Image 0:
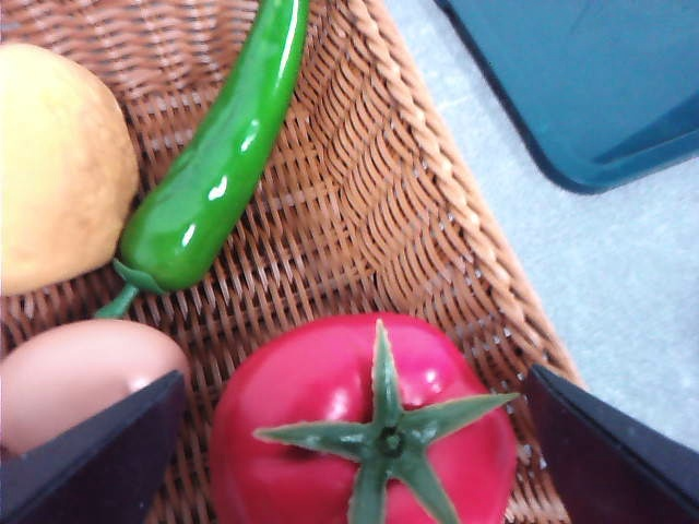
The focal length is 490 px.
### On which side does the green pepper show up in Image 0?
Left

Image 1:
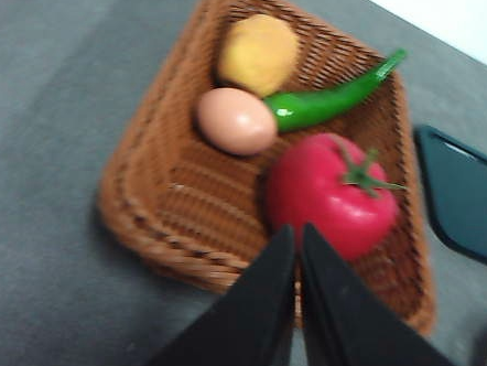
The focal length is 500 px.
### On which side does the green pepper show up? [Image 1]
Right

